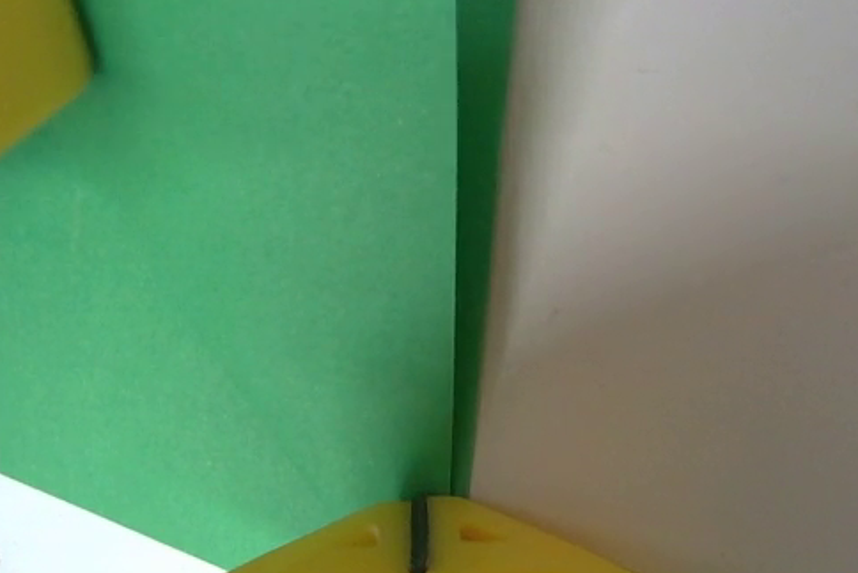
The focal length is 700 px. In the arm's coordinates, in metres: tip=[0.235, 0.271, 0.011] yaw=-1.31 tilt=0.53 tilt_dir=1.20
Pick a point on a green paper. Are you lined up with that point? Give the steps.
Green paper: pixel (218, 242)
Going straight down, the gripper lands at: (428, 531)
Offset right in the picture ≈ -0.027 m
Offset up in the picture ≈ 0.039 m
Picture right, in the arm's axes = (cos(yaw), sin(yaw)) = (cos(-1.31), sin(-1.31)) = (0.258, -0.966)
Picture up, in the arm's axes = (-sin(yaw), cos(yaw)) = (0.966, 0.258)
Move = offset right × picture right + offset up × picture up = -0.027 × (0.258, -0.966) + 0.039 × (0.966, 0.258) = (0.031, 0.036) m
Target = tip + move = (0.235, 0.271) + (0.031, 0.036) = (0.266, 0.307) m
Length of the move = √(0.031² + 0.036²) = 0.048 m
Lined up (within 0.02 m)? 0.048 ≥ 0.02, so no
